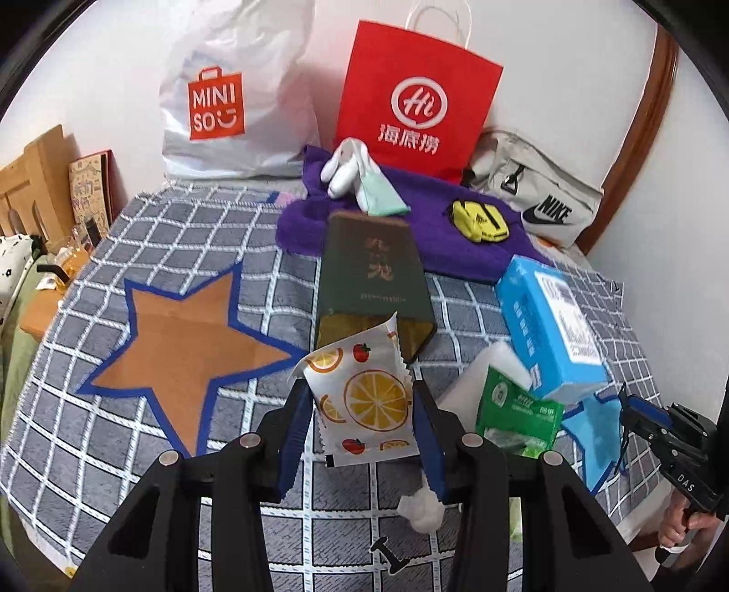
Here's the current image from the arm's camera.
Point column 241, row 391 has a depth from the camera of 18.2cm.
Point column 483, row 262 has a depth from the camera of 29.1cm.
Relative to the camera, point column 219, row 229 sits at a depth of 28.2cm.
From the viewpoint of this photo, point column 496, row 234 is 38.3cm away.
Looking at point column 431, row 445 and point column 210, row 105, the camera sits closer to point column 431, row 445.
